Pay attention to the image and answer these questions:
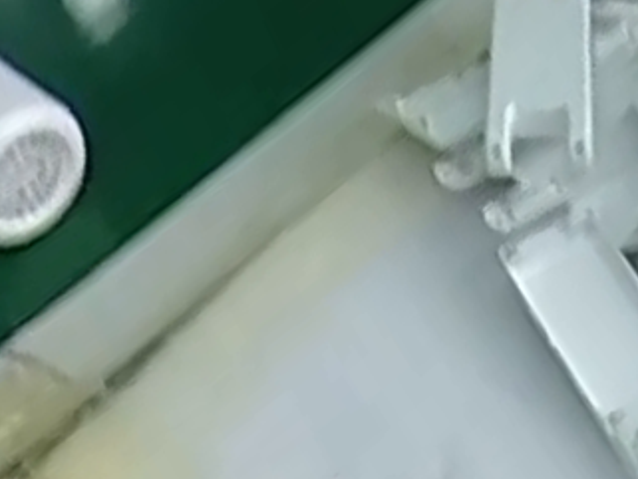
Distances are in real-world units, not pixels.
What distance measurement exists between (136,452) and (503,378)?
12.5cm

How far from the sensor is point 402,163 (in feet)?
1.80

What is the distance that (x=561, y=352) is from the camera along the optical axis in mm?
498

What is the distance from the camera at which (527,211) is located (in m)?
0.52

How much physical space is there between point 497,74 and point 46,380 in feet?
0.65

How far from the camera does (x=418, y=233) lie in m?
0.53

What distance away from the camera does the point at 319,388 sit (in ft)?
1.64

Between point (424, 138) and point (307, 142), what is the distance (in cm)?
5.0

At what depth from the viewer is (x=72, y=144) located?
0.56 meters

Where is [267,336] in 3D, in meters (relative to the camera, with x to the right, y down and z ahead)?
(-0.018, 0.034, 0.517)

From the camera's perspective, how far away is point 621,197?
0.52m

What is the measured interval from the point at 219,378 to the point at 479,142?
0.12 meters

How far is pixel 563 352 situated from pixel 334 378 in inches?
3.07

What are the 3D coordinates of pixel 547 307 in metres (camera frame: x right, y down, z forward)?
(0.079, 0.023, 0.506)

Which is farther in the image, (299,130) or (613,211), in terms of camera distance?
(299,130)

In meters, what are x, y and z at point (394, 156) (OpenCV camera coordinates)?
(0.028, -0.031, 0.554)

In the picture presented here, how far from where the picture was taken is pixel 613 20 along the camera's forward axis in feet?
1.88

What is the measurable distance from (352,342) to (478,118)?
97 mm

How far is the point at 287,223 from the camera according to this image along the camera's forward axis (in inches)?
21.64
